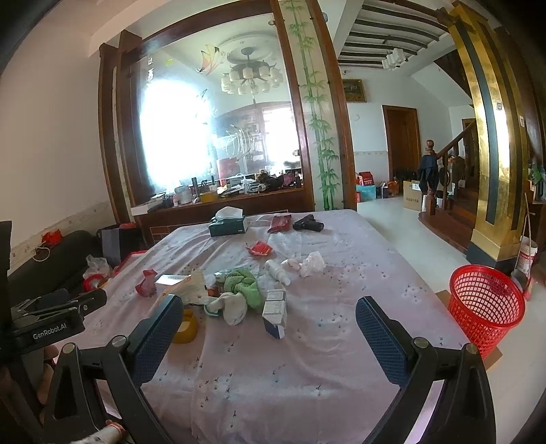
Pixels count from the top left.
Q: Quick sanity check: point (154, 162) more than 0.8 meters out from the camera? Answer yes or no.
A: yes
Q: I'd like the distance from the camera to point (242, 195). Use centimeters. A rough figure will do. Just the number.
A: 118
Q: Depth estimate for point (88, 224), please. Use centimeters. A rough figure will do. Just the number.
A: 124
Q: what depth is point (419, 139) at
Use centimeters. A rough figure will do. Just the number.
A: 369
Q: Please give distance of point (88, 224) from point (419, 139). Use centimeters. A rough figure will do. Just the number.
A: 611
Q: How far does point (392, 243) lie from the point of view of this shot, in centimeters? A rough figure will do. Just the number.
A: 216
